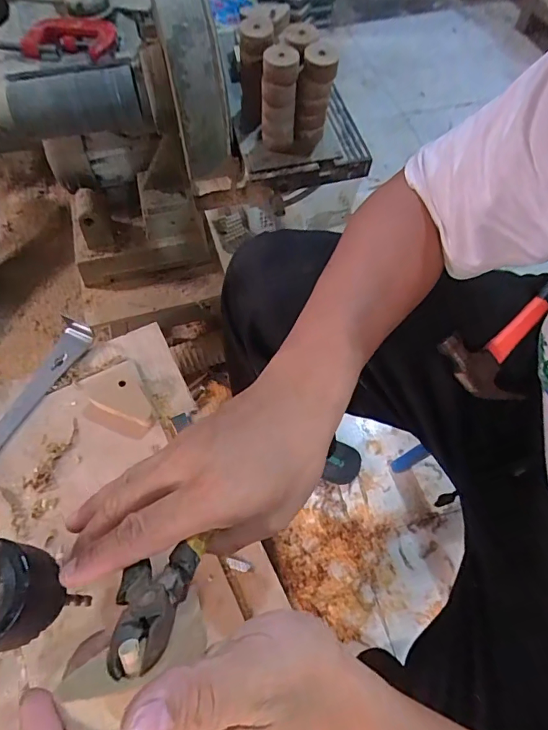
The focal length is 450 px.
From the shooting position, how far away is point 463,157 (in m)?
0.321

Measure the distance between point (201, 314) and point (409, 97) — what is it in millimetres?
1120

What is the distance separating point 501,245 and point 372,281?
100 mm

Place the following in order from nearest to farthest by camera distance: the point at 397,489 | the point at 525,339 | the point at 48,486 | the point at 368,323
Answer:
the point at 368,323
the point at 48,486
the point at 525,339
the point at 397,489

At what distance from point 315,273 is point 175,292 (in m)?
0.457

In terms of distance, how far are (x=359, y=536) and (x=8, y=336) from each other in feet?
2.937

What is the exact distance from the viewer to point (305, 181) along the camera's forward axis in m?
0.564

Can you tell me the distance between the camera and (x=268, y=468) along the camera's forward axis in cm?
24.3

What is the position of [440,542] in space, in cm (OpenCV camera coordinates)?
(31.0, 33.1, 84.0)

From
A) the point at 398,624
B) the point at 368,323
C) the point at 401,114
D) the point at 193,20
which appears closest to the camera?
the point at 368,323

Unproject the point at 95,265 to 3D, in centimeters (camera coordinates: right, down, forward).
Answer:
(-31.1, -17.4, 78.9)

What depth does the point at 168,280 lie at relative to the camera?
829 mm

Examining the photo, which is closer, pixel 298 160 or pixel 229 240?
pixel 298 160

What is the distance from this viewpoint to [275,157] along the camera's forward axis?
54.9cm

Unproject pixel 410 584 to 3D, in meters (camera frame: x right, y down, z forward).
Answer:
(0.244, 0.392, 0.807)

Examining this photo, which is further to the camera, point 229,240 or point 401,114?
point 401,114

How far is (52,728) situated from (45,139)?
73.5 centimetres

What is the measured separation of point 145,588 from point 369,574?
2.290 ft

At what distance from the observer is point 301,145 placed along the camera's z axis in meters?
0.561

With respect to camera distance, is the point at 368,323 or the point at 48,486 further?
the point at 48,486

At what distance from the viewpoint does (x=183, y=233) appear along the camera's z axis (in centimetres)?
78.0

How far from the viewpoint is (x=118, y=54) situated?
1.963ft

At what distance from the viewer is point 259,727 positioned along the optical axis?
0.178 m
